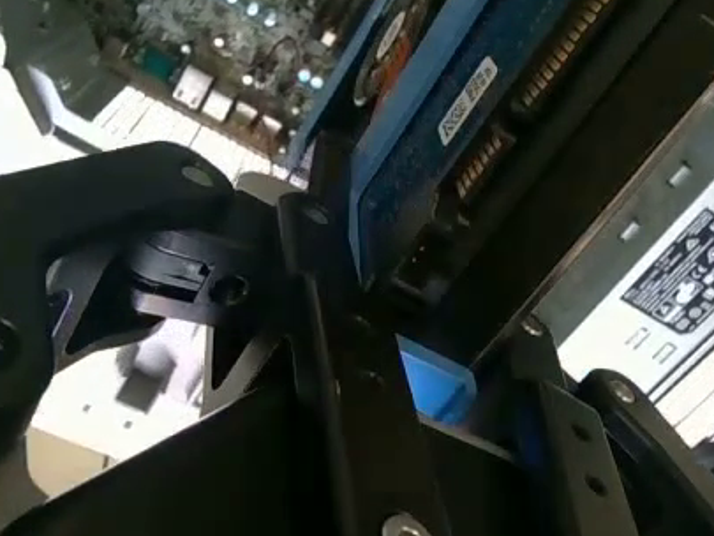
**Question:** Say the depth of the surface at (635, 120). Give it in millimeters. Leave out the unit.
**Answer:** 100

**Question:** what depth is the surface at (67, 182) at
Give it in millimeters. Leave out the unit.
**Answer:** 95

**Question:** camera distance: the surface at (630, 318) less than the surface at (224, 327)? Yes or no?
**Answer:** no

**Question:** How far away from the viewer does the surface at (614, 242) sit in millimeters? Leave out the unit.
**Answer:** 387

